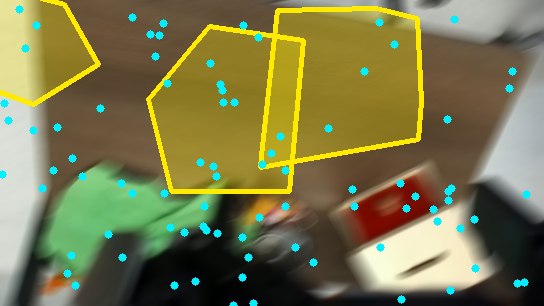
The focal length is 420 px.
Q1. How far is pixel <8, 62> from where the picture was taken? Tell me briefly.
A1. From the lens, pixel <8, 62> is about 120 cm away.

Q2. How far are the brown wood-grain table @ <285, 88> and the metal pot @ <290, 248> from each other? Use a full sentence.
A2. Taking depth into account, the brown wood-grain table @ <285, 88> and the metal pot @ <290, 248> are 26 cm apart.

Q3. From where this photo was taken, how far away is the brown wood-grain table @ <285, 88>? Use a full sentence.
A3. The camera is separated from the brown wood-grain table @ <285, 88> by 56 cm.

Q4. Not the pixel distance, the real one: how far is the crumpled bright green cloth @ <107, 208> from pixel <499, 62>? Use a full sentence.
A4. distance from the crumpled bright green cloth @ <107, 208> to pixel <499, 62> is roughly 60 cm

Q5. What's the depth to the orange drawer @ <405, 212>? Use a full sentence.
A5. The orange drawer @ <405, 212> appears at a camera distance of 58 cm.

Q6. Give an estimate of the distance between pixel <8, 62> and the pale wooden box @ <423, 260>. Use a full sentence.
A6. Going straight from pixel <8, 62> to the pale wooden box @ <423, 260> covers 120 cm.

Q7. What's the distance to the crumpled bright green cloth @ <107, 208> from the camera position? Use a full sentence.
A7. The estimated depth of the crumpled bright green cloth @ <107, 208> from the camera is 65 cm.

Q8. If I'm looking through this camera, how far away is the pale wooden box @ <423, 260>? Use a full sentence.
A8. In camera coordinates, the pale wooden box @ <423, 260> has a depth of 57 cm.

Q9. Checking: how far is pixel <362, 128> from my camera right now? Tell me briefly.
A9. The camera sees pixel <362, 128> at a depth of 59 cm.

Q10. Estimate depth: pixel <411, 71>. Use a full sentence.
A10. From where the picture was taken, pixel <411, 71> is about 55 cm away.

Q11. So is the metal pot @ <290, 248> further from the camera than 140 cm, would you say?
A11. no

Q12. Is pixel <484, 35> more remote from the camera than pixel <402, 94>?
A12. yes

